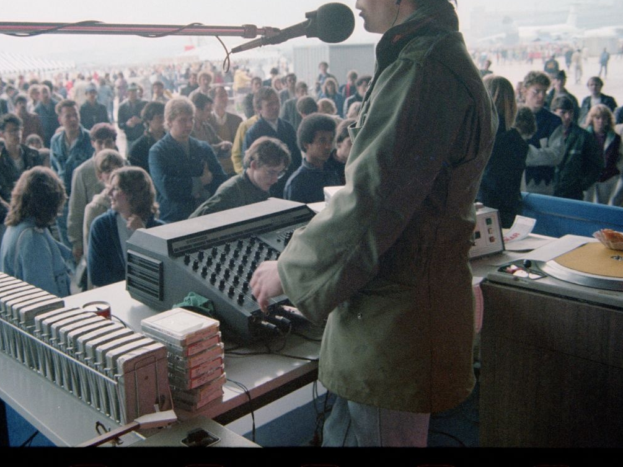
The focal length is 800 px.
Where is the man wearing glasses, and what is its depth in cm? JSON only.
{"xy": [251, 178], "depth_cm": 280.4}
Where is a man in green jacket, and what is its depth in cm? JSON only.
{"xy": [395, 200], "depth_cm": 139.9}
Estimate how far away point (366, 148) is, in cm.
142.6
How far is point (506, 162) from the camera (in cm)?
338.4
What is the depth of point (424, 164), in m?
1.408
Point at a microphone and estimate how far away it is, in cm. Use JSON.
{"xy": [313, 27], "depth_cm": 165.4}
